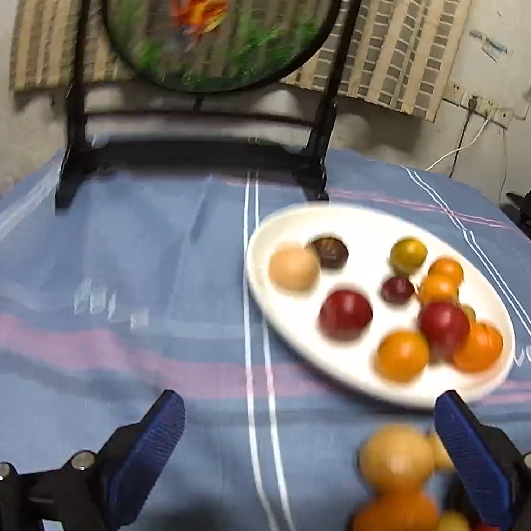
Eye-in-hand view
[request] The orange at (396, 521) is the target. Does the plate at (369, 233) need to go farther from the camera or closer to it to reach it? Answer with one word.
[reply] closer
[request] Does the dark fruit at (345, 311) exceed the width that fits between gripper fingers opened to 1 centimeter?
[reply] yes
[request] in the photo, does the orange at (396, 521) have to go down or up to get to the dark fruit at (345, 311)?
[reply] up
